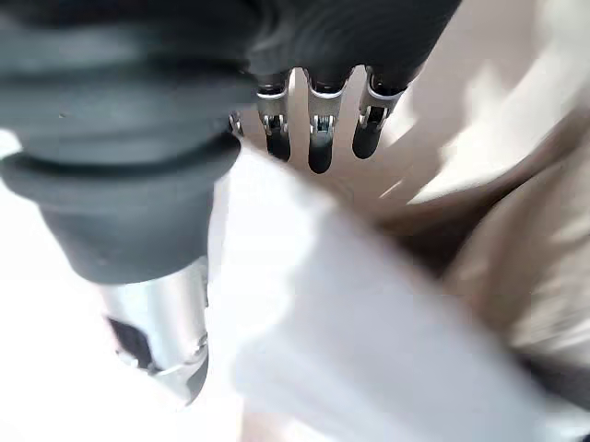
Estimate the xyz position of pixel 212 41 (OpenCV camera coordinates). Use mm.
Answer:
(-15, -42, 63)

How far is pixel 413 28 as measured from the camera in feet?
0.234

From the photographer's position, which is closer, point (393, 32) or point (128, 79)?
point (128, 79)

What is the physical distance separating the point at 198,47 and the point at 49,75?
0.094 ft

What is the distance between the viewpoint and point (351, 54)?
0.254ft

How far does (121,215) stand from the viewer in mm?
61

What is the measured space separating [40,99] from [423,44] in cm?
8.9

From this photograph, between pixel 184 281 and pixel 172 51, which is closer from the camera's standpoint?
pixel 172 51

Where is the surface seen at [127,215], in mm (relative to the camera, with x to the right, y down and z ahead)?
(-32, -4, 61)

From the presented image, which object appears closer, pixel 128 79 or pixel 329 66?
pixel 128 79

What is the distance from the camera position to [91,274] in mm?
70

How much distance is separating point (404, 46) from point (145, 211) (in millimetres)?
78

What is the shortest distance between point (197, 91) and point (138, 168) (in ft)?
0.068

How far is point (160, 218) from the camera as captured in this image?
0.212 feet

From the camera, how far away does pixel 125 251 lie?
0.067 metres

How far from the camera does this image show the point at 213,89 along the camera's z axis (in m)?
0.063

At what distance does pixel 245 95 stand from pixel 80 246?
0.163 ft

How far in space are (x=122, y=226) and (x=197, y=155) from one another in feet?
0.074

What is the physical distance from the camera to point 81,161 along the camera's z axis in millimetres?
55

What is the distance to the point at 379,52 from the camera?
0.079 metres

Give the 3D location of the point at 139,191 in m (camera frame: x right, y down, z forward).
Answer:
(-0.028, -0.009, 0.059)
